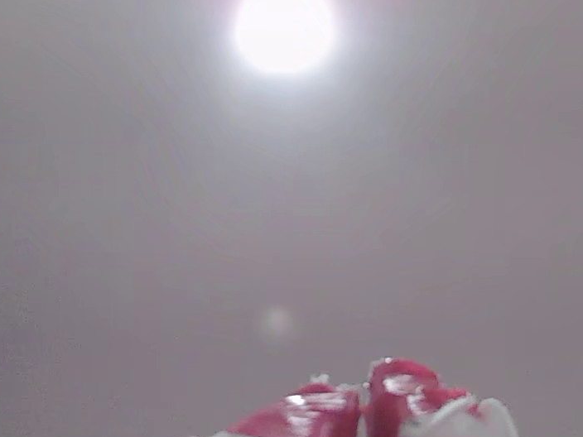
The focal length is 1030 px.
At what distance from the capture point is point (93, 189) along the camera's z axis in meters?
0.844

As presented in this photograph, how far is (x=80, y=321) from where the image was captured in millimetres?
821

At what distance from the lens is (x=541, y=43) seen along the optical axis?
0.869 metres

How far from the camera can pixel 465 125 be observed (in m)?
0.853

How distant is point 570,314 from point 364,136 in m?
0.228

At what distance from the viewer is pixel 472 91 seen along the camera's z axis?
0.860 meters

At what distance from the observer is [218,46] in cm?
86.8

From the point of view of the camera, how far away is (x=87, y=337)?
819 millimetres

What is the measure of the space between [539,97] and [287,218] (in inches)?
9.51

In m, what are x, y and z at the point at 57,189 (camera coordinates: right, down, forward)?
(-0.196, -0.023, 0.844)

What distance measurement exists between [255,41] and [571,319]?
0.357m

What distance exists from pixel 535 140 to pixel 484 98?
5.7 centimetres

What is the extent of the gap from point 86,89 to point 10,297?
190mm

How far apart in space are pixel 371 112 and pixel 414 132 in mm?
40

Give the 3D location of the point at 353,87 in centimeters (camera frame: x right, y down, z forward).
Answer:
(5.2, -11.1, 86.1)

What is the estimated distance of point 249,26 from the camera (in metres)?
0.872

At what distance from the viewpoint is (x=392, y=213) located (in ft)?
2.749

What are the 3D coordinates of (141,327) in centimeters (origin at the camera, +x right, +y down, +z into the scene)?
(-12.1, 8.9, 81.9)
